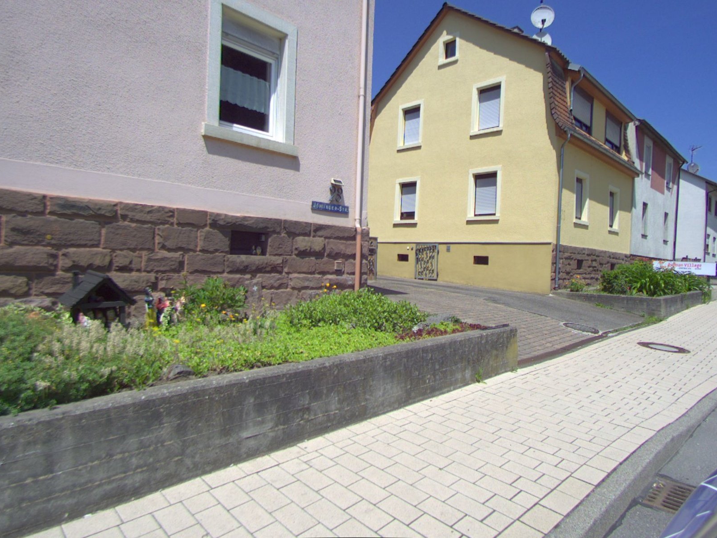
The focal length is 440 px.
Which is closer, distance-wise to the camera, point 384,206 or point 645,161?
point 384,206

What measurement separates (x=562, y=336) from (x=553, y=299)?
4.26 m

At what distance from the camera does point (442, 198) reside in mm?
16256

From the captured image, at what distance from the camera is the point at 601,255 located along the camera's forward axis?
52.9ft

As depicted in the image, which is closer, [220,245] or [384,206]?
[220,245]

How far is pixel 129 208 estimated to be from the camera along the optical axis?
503 cm

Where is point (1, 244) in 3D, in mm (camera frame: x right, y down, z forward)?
(-3420, -227, 4257)

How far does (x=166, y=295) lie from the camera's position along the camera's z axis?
532 cm

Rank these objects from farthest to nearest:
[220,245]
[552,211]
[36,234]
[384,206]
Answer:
[384,206] > [552,211] > [220,245] > [36,234]

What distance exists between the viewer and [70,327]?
334cm

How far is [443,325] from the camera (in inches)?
214

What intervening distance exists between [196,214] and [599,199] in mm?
15079

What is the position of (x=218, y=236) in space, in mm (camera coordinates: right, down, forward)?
(-1825, -399, 5772)

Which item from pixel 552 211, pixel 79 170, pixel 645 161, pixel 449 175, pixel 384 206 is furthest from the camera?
pixel 645 161

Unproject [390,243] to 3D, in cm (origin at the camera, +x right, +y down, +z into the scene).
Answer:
(127, -100, 1793)

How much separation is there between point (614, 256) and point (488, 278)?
6.17m

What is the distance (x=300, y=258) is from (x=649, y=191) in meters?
19.9

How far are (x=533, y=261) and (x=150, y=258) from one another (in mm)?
11547

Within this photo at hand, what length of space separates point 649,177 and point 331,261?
19338mm

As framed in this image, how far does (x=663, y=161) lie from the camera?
22.1 meters

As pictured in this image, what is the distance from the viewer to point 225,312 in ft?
16.4

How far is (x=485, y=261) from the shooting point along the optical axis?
15.1m

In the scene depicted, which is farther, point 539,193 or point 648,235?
point 648,235
